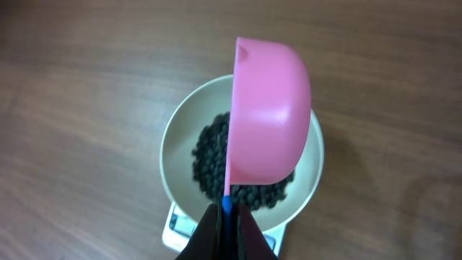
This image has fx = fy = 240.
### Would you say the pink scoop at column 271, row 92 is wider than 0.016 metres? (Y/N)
Y

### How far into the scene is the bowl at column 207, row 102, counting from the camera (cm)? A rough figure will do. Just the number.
28

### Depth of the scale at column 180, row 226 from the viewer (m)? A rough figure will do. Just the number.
0.31

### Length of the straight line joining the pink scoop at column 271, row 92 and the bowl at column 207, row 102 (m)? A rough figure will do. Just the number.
0.20

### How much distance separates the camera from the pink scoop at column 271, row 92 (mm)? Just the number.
89

